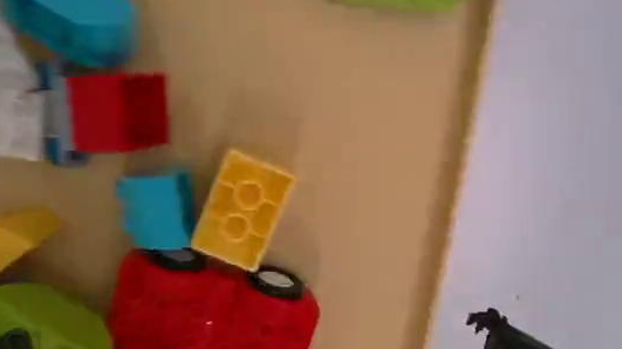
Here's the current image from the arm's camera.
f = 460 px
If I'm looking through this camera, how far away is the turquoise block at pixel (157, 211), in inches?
7.9in
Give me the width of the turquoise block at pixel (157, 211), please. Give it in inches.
1.3in
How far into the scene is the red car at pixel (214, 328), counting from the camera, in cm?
21.2cm
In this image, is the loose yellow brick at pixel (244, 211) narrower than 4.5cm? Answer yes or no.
yes
